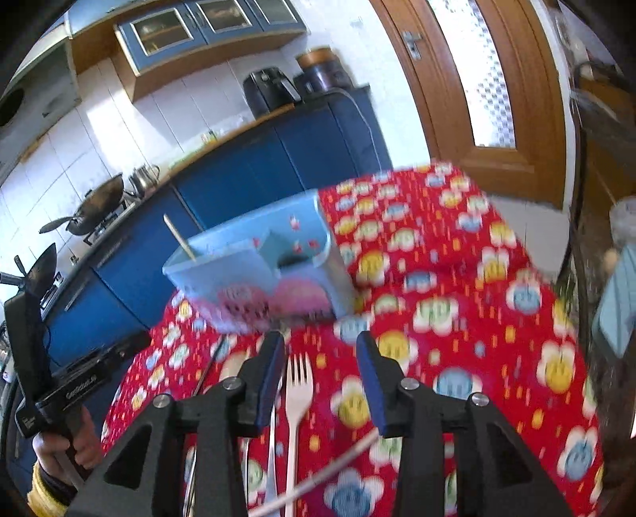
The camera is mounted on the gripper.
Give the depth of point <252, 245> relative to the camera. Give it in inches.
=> 7.4
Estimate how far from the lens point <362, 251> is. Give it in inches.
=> 11.4
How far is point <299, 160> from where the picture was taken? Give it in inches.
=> 38.5
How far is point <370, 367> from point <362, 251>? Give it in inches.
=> 8.3
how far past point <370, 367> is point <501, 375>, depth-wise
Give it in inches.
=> 1.4
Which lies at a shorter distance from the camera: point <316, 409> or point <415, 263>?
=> point <316, 409>
